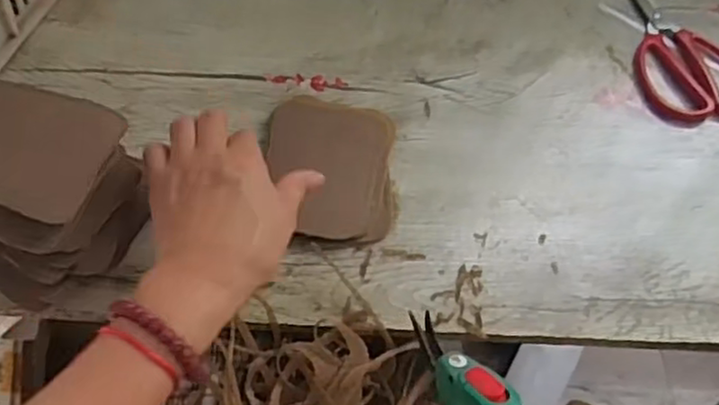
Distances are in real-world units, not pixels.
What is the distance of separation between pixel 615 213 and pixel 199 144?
338 mm

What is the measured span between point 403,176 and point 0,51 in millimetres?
361

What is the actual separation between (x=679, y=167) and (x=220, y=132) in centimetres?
39.6

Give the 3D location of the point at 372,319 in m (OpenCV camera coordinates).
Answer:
(0.007, 0.081, 0.481)

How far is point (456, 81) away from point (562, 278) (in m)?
0.199

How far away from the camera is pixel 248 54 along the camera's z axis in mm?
594

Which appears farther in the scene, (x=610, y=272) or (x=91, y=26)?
(x=91, y=26)

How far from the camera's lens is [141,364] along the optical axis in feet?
1.114

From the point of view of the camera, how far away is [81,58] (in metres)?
0.572

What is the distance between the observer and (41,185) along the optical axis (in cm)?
39.9

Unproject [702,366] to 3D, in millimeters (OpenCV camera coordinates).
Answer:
(528, 251, 1126)

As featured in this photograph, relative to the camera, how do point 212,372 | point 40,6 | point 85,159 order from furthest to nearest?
point 40,6 > point 212,372 > point 85,159

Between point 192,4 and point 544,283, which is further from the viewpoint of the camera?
point 192,4

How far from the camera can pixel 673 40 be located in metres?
0.672

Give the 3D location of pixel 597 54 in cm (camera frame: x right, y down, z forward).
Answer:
(22.4, -14.2, 65.5)

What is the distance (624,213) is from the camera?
0.562 m

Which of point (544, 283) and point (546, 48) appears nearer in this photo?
point (544, 283)

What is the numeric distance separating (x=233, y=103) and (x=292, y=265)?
0.517ft

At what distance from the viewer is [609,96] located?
0.630 m

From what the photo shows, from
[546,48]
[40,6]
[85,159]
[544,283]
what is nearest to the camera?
[85,159]

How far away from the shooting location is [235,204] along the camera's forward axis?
386mm

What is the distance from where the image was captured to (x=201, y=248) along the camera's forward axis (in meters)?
0.373

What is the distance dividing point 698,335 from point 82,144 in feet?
1.488
